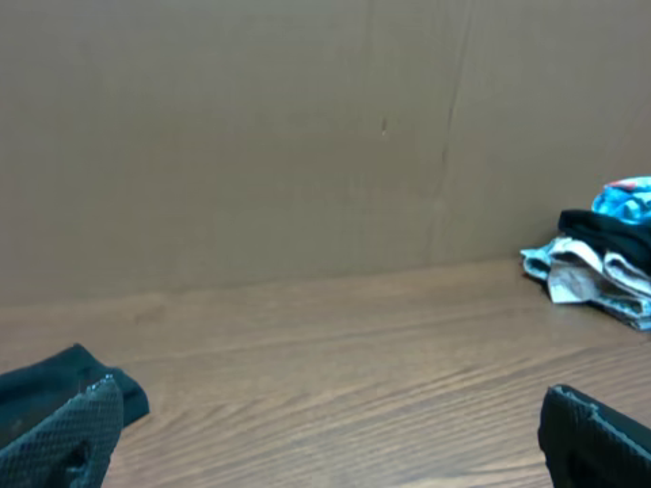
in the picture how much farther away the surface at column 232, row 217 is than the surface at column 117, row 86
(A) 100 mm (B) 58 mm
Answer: (A)
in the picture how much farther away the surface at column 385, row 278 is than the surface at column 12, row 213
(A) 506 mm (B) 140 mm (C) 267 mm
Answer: (B)
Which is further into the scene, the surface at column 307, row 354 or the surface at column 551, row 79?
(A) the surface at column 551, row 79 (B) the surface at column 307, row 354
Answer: (A)
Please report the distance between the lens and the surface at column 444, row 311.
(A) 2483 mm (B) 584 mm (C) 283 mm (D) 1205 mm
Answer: (B)
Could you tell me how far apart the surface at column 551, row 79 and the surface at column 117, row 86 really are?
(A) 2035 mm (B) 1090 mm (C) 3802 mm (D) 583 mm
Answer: (D)
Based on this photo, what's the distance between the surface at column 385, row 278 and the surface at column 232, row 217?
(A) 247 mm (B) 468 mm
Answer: (A)
